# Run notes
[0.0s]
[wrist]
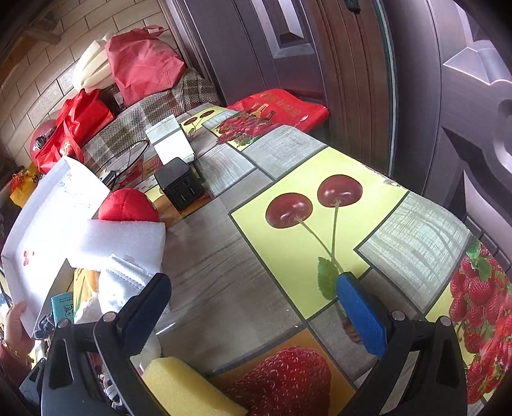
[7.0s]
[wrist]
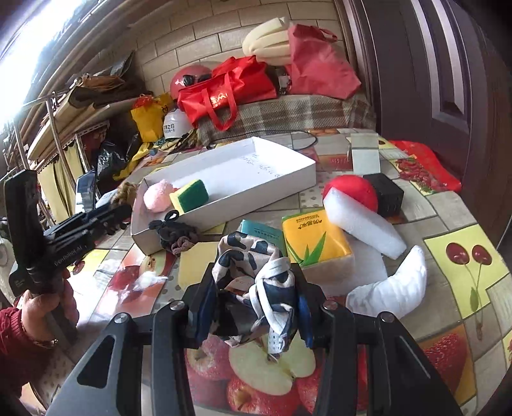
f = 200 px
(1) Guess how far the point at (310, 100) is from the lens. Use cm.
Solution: 61.1
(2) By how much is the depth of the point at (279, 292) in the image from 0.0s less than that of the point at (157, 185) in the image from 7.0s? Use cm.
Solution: 22.0
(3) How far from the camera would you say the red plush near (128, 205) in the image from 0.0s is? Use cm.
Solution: 15.9
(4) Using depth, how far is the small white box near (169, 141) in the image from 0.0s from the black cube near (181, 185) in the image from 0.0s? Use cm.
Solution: 13.6
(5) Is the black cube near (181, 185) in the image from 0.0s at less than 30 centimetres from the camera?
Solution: Yes
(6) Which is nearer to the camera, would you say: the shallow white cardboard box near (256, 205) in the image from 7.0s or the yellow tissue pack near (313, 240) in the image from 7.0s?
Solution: yellow tissue pack
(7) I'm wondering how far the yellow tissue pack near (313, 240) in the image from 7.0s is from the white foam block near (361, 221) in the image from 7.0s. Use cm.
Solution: 4.5
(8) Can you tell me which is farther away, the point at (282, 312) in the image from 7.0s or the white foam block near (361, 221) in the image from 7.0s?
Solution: white foam block near (361, 221) in the image from 7.0s
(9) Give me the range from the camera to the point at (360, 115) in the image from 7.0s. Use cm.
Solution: 58.1
